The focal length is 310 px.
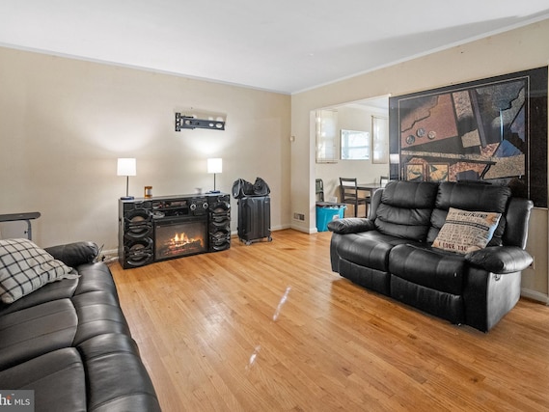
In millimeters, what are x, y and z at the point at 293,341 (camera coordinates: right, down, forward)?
(137, 955, 2214)

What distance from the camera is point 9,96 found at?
3.45 m

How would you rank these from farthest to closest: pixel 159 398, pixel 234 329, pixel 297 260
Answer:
pixel 297 260, pixel 234 329, pixel 159 398

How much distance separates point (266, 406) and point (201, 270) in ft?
7.50

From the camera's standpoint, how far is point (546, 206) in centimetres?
275

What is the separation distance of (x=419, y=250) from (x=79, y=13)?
3538 mm

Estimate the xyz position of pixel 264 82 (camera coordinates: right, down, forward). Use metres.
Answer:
(-0.15, -1.96, 4.99)

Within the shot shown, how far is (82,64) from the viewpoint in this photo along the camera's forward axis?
3836 millimetres

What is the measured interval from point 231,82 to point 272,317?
12.4 ft

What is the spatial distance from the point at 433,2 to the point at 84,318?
10.8ft

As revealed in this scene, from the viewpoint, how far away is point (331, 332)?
7.62 feet

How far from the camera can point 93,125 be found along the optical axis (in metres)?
3.94

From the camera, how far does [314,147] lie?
18.1 ft

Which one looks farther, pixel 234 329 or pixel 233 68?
pixel 233 68

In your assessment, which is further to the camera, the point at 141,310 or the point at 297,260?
the point at 297,260

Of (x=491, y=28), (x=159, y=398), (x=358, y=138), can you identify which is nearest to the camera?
(x=159, y=398)

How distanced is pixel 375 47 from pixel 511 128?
161cm

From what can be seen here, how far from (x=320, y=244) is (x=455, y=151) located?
90.6 inches

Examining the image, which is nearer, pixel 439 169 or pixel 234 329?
pixel 234 329

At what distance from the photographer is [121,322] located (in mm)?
1594

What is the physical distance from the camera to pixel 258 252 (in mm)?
4485

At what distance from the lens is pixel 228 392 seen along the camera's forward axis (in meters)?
1.72

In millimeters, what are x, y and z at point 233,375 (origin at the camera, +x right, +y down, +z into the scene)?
(-238, 1002, 1850)
